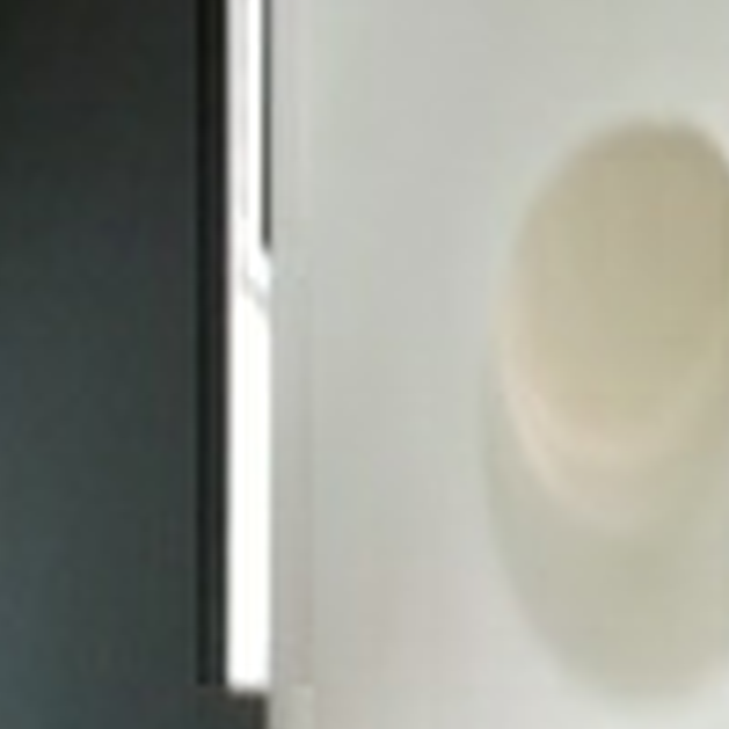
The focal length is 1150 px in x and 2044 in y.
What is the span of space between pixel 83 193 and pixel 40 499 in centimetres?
2.5

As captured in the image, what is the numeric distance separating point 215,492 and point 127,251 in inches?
0.83

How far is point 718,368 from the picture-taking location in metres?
0.10

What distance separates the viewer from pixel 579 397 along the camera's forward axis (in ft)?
0.34

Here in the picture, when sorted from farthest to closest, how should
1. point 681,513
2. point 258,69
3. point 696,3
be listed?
1. point 258,69
2. point 681,513
3. point 696,3

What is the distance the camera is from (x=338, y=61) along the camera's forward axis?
7.7 centimetres

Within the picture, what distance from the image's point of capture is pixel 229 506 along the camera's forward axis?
157mm

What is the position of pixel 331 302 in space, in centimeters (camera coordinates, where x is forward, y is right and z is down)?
(8.0, -0.2, -0.2)

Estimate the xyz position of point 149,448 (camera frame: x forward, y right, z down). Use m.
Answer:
(0.158, -0.028, 0.006)

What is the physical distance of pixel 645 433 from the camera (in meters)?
0.10

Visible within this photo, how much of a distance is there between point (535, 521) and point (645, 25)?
0.03m

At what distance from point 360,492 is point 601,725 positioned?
0.02 m

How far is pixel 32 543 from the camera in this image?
162mm

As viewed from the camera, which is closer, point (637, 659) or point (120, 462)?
point (637, 659)

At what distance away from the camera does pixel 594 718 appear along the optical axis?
3.24 inches

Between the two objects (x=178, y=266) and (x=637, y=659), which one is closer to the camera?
(x=637, y=659)

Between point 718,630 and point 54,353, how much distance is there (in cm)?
9.9

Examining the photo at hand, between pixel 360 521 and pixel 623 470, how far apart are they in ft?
0.10

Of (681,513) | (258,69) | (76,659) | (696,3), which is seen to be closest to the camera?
(696,3)

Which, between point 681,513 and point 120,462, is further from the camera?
point 120,462

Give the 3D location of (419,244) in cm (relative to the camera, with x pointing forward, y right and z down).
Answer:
(7.8, 0.4, -0.5)

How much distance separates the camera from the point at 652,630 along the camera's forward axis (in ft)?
0.28

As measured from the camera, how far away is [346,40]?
0.08 m
